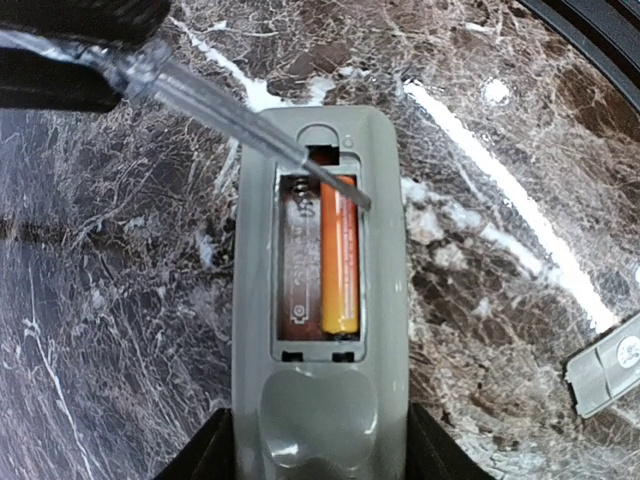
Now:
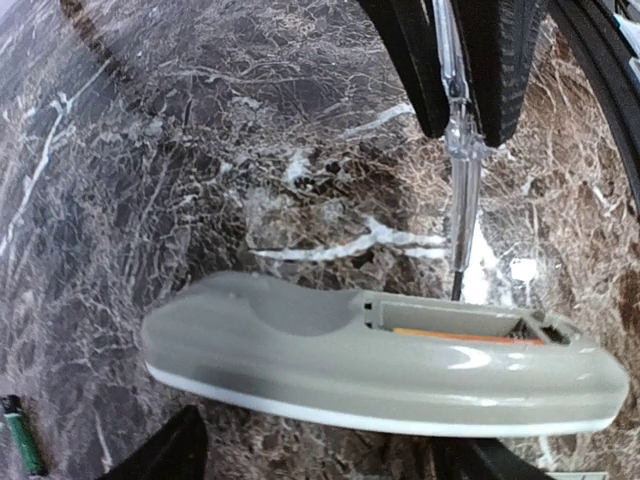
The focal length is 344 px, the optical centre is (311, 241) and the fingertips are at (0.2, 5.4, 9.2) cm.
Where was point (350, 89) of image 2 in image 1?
[193, 141]
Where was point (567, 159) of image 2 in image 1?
[419, 22]
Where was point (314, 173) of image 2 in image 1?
[220, 242]
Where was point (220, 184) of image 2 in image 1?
[169, 308]
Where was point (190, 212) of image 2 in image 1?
[168, 346]
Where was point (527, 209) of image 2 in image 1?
[417, 109]
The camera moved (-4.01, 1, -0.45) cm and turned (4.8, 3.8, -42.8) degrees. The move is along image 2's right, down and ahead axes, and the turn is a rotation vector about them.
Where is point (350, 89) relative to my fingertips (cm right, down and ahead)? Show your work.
In image 1: (193, 141)
Lens distortion: small
With the camera's turn undone = (193, 141) rotated by (-4.8, -3.8, 42.8) degrees = (262, 107)
Shift in x = 262 - 350 = -88 px
Pixels from centre = 262 - 311 = -49 px
Depth = (focal length × move right - pixels from centre × move ahead) / shift = (344 × (-4.01) - (-49) × (-0.45)) / (-88) = (-1379.44 - 22.05) / (-88) = -1401.49 / (-88) = 15.9 cm
Right of the camera ≈ 1.9 cm
Down from the camera ≈ -7.5 cm
Offset = (right, down, depth) - fingertips = (1.9, -7.5, 15.9) - (0.2, 5.4, 9.2) = (1.7, -12.9, 6.7) cm
Is that point where the fingertips would close? no
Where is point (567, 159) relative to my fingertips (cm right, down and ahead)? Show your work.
In image 1: (419, 22)
Lens distortion: too large to triangulate
Estimated depth ≈ 12.8 cm
Right of the camera ≈ 12.1 cm
Down from the camera ≈ -3.9 cm
Offset = (right, down, depth) - fingertips = (12.1, -3.9, 12.8) - (0.2, 5.4, 9.2) = (11.9, -9.3, 3.6) cm
Is that point where the fingertips would close? no
